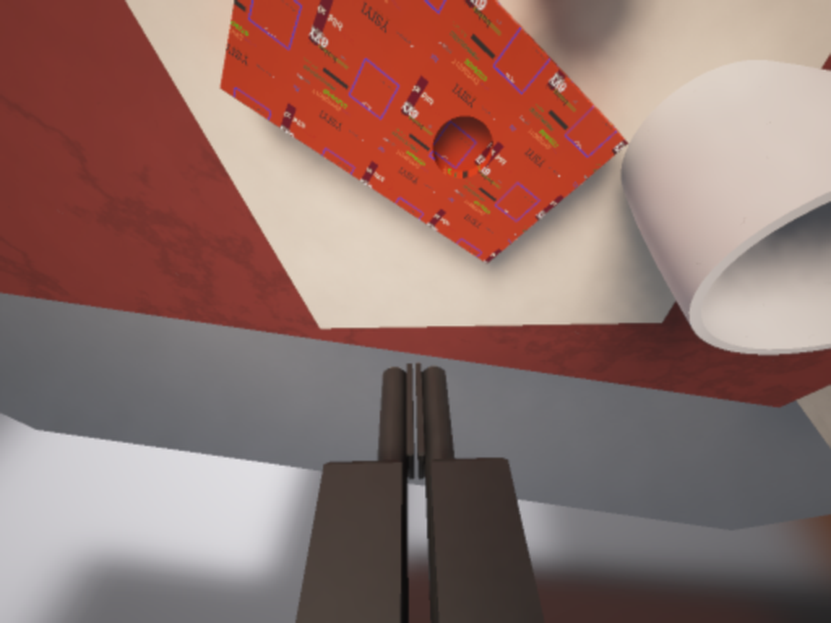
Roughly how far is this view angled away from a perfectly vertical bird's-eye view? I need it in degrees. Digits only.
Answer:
49
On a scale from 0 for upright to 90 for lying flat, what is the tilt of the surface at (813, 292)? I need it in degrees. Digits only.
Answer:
1
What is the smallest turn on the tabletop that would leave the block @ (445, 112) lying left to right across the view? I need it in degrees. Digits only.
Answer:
34
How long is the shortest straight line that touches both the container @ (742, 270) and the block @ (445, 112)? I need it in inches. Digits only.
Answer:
0.4
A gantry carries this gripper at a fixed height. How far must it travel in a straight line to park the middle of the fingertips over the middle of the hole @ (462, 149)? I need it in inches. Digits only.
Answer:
0.6
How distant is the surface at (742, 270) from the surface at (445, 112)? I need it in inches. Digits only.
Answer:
8.2
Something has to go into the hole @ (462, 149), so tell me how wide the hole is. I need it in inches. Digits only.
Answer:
1.5
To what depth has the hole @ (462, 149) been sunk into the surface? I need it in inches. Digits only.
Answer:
0.4
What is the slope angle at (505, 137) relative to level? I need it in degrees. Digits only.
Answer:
0
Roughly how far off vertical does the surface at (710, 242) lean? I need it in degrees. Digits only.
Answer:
0
